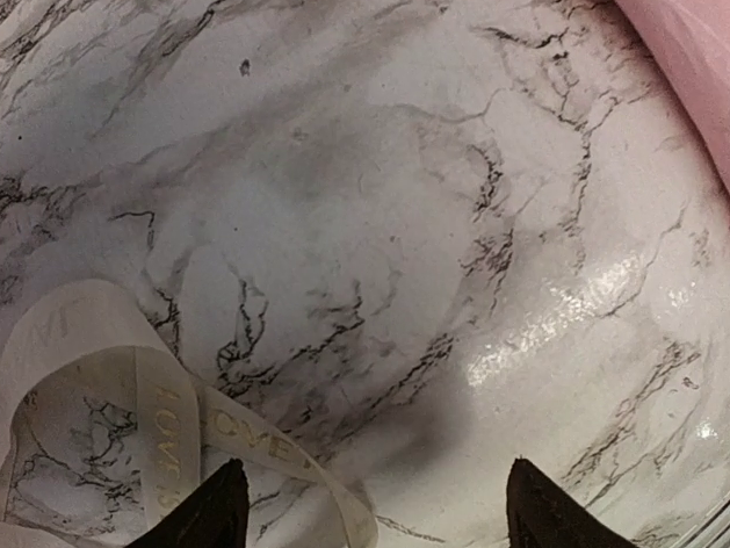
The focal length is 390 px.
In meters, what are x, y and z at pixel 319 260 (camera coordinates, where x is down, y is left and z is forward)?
(-0.004, 0.012, 0.107)

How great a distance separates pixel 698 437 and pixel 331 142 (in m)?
0.190

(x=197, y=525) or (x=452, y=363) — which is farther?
(x=452, y=363)

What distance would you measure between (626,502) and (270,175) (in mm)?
183

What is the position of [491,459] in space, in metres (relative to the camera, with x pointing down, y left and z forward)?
(0.061, -0.041, 0.114)

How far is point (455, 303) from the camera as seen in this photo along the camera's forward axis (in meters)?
0.109

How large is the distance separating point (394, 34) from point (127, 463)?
0.548 feet

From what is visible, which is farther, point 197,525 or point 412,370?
point 412,370

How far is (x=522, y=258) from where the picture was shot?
0.357 ft

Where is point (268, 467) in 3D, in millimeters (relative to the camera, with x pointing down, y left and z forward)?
(61, 31, 112)

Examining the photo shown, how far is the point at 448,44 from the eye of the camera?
0.336 feet

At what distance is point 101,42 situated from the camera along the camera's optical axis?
0.320ft

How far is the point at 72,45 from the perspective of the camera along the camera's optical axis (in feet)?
0.318

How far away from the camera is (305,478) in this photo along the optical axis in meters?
0.113

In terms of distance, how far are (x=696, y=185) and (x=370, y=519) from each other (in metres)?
0.171

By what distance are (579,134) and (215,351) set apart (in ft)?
0.428

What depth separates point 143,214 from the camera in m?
0.104

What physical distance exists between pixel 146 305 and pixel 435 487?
4.26 inches

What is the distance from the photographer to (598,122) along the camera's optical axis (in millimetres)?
106

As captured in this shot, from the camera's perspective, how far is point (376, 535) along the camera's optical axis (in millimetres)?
115
